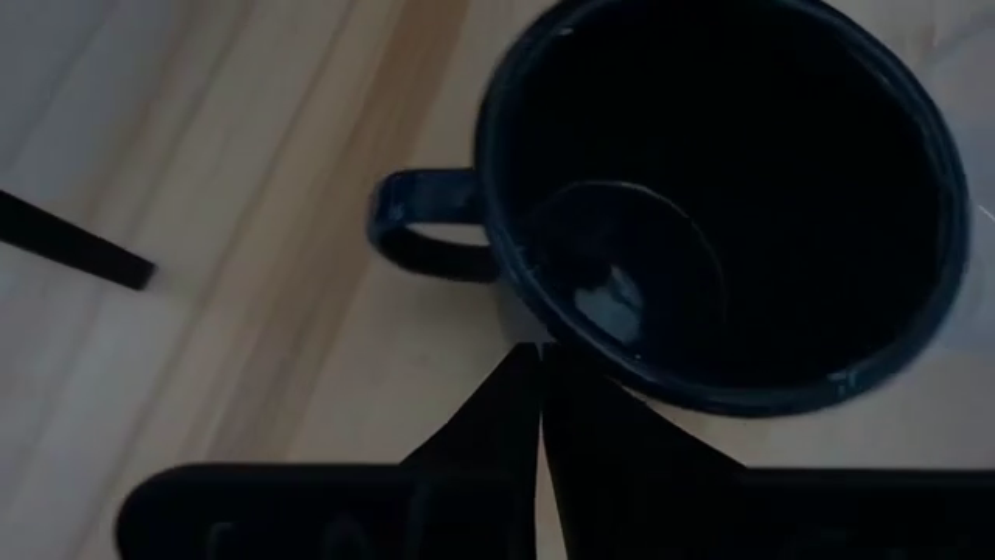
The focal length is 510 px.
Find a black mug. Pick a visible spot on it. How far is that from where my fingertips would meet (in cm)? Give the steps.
Where the fingertips would meet: pixel (547, 373), depth ≈ 11.0 cm
Black mug: pixel (712, 189), depth ≈ 16.2 cm
Forward = object depth - fingertip depth = 16.2 - 11.0 = 5.2 cm
Right of the fingertips ≈ 5.8 cm
Down from the fingertips ≈ -5.0 cm
Straight-line distance = √(forward² + right² + down²) = √(5.2² + 5.8² + (-5.0)²) = 9.3 cm
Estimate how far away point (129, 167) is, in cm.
19.2
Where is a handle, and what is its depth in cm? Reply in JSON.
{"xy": [423, 195], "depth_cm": 12.2}
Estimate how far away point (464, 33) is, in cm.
21.8
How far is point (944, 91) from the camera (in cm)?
22.4
